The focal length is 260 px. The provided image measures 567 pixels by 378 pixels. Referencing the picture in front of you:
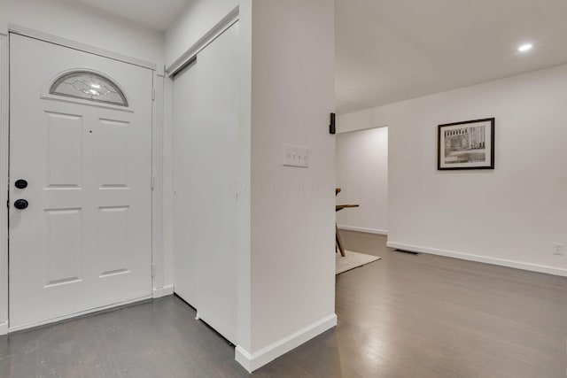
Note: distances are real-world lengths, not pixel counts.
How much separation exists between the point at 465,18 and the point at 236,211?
2483 millimetres

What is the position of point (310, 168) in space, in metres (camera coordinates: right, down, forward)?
(0.18, -0.14, 1.77)

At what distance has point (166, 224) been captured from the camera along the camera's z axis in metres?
2.50

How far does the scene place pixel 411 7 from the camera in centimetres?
210

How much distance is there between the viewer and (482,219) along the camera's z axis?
11.7 ft

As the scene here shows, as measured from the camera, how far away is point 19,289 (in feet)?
6.08

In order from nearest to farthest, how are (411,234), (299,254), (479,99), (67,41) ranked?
(299,254) < (67,41) < (479,99) < (411,234)

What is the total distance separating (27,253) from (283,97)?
2.11m

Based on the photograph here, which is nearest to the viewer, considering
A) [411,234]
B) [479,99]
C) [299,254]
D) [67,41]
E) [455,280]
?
[299,254]

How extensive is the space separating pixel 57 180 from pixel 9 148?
0.33 meters

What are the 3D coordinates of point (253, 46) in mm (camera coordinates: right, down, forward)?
(-163, -781, 1446)

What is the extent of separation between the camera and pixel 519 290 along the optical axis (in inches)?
103

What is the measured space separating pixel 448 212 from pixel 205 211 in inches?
141

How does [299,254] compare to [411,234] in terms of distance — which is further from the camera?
[411,234]

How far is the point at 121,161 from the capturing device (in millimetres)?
2252

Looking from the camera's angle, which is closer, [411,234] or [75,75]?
[75,75]

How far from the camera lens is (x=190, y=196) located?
2.21 meters

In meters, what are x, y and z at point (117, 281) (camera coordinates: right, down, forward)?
(-1.41, 0.79, 2.24)

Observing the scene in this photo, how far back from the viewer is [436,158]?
4.02 m

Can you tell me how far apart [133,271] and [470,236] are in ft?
13.6

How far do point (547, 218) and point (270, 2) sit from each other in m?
3.85

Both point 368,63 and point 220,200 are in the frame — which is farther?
point 368,63

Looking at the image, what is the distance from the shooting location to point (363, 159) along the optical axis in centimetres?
613
